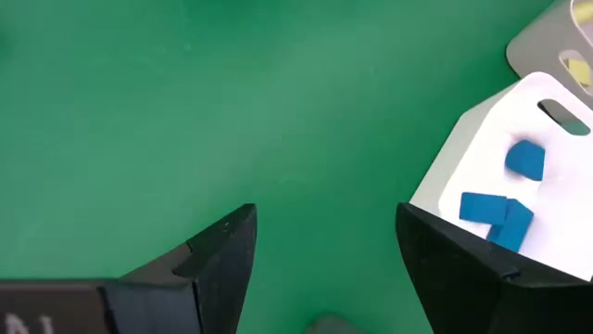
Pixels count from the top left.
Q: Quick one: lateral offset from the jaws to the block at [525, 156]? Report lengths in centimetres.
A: Right: 22.7 cm
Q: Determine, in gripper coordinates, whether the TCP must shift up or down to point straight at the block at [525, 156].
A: Down
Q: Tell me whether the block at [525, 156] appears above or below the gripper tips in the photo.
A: Above
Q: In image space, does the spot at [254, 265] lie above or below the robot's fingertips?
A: Below
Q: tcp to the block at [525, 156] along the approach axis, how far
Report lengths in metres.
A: About 0.202 m
